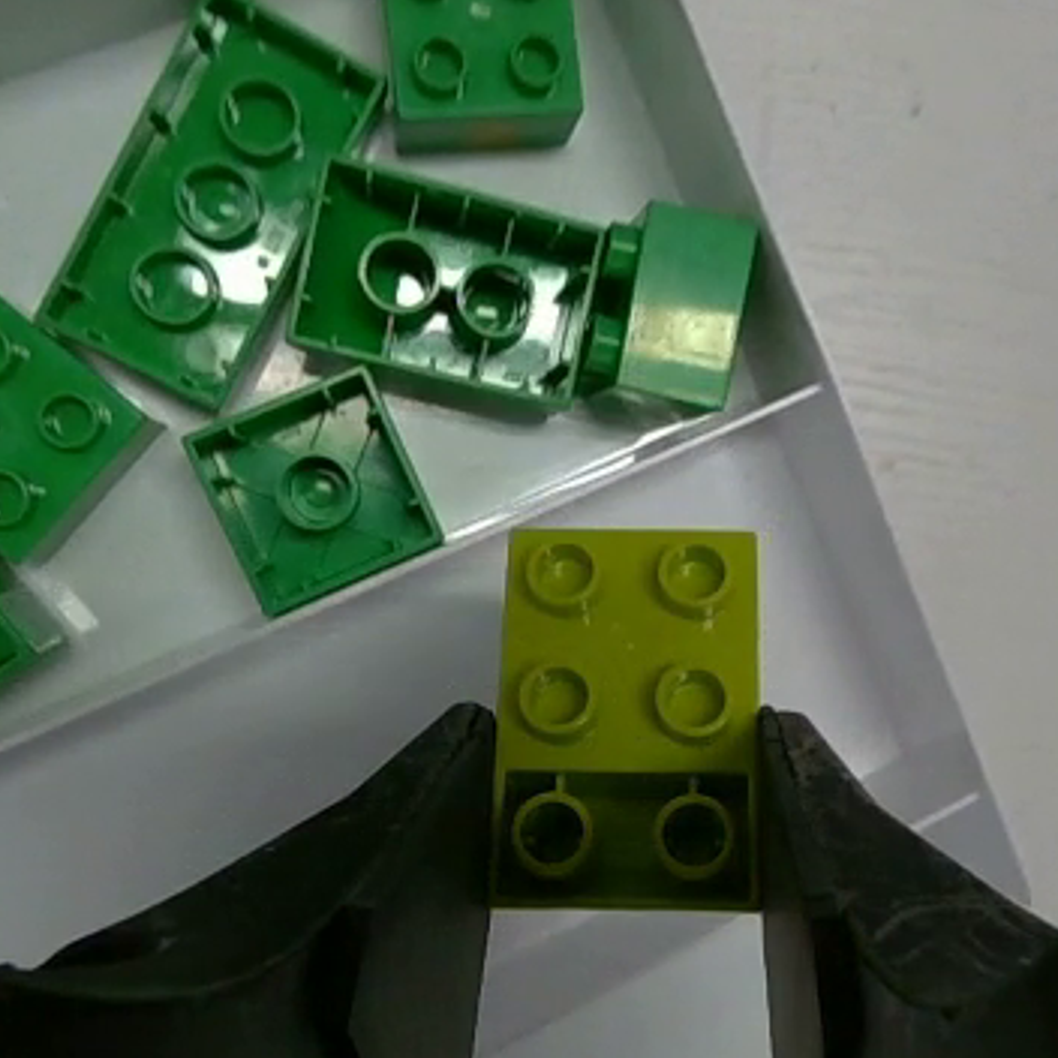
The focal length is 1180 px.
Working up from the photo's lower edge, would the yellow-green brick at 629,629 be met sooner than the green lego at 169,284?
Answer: Yes.
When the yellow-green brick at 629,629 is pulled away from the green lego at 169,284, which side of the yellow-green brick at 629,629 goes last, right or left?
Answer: Left.
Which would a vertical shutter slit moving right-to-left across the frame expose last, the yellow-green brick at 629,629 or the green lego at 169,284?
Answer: The green lego.
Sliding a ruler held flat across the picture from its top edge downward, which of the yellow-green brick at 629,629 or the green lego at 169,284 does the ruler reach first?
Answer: The green lego.
